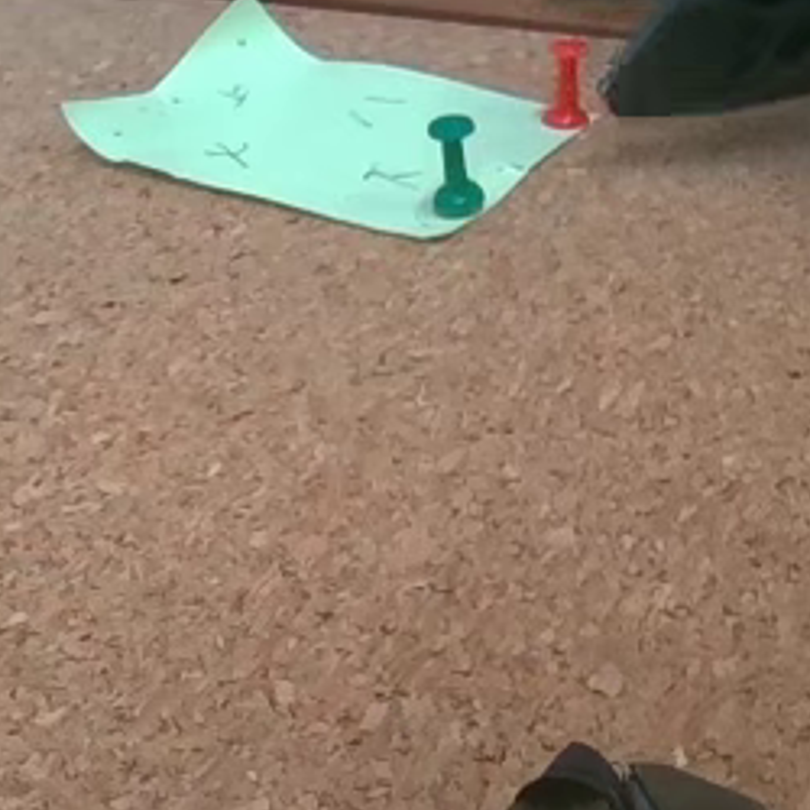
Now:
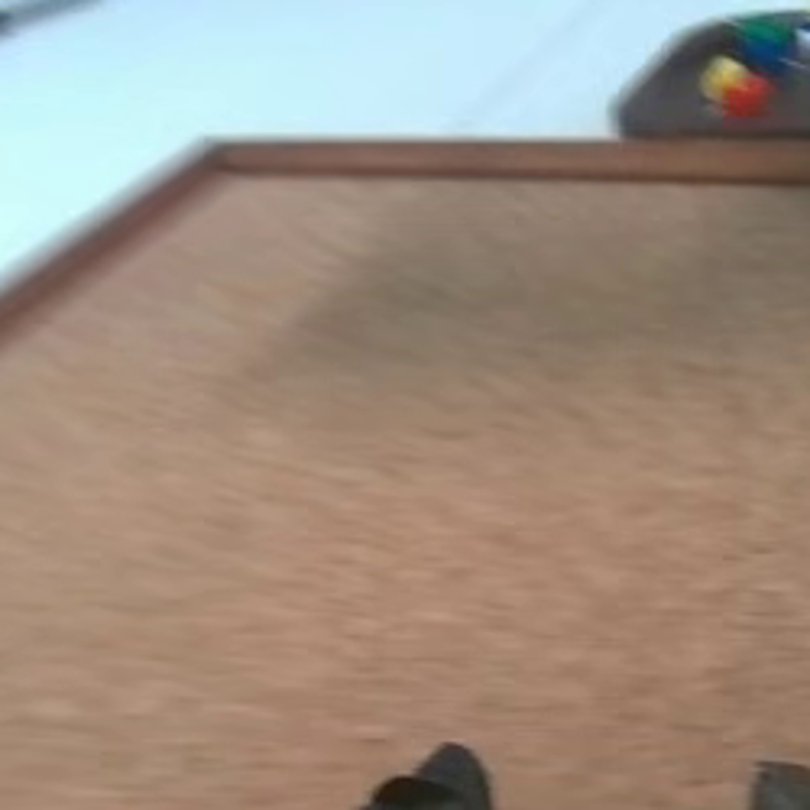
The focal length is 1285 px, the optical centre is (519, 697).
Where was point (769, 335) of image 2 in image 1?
[545, 193]
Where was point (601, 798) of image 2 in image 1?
[274, 711]
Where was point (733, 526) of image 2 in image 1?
[474, 402]
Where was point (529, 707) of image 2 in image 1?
[208, 600]
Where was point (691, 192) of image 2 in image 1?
[484, 34]
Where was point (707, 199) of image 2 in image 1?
[500, 42]
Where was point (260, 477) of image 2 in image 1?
out of view
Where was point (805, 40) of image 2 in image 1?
out of view
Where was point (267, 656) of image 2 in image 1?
out of view
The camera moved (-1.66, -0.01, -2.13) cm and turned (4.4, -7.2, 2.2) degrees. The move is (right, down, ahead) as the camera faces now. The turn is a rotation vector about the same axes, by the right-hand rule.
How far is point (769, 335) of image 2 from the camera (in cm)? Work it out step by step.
In image 1: (545, 193)
Lens distortion: small
Corrected for the turn = (545, 193) rotated by (-4.4, 7.2, -2.2) degrees = (688, 296)
Parallax in x = 688 - 769 = -81 px
Pixels from centre = 688 - 519 = 169 px
Depth = (focal length * move right - pixels from centre * move ahead) / parallax = (1285 * (-1.66) - 169 * (-2.13)) / (-81) = (-2133.1 - (-359.97)) / (-81) = -1773.13 / (-81) = 21.9 cm
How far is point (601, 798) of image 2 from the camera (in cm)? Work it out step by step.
In image 1: (274, 711)
Lens distortion: small
Corrected for the turn = (274, 711) rotated by (-4.4, 7.2, -2.2) degrees = (440, 815)
Parallax in x = 440 - 601 = -161 px
Pixels from centre = 440 - 519 = -79 px
Depth = (focal length * move right - pixels from centre * move ahead) / parallax = (1285 * (-1.66) - (-79) * (-2.13)) / (-161) = (-2133.1 - 168.27) / (-161) = -2301.37 / (-161) = 14.3 cm
